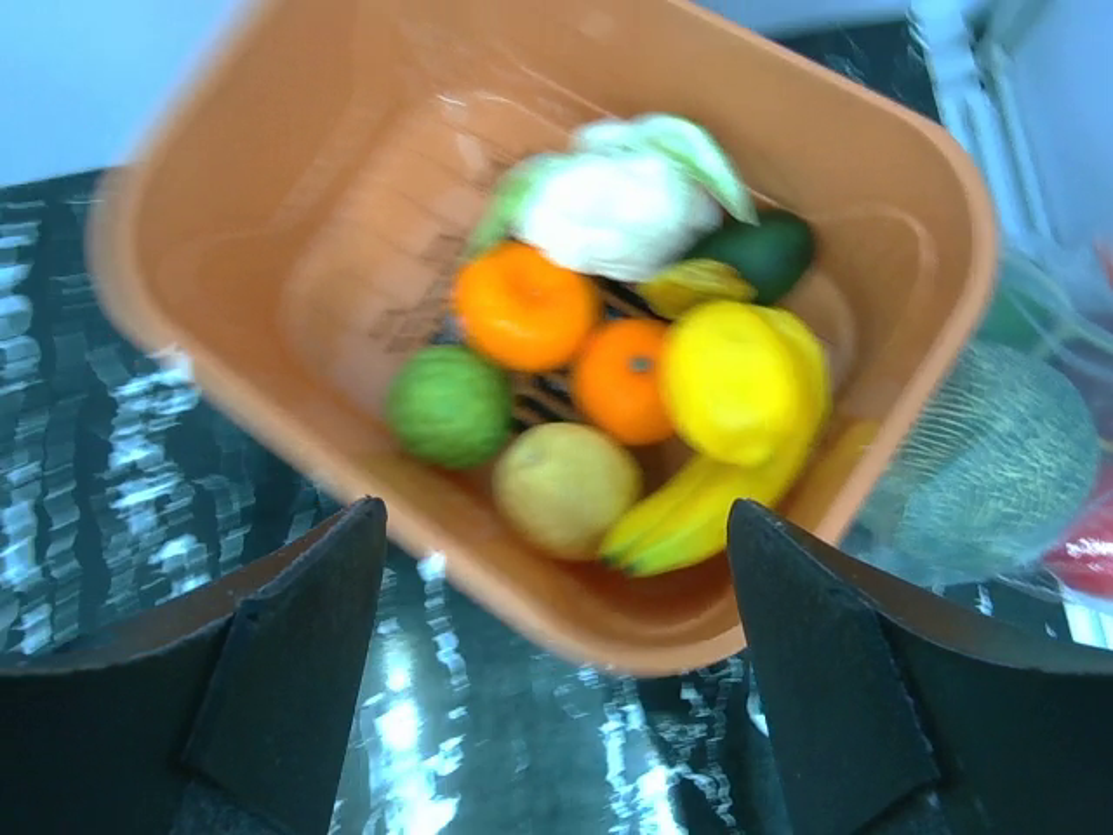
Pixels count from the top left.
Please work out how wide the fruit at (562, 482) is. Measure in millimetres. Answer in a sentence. The fruit at (562, 482) has a width of 70 mm.
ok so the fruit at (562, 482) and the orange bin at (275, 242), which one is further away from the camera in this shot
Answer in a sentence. Of the fruit at (562, 482) and the orange bin at (275, 242), the camera is farther from the orange bin.
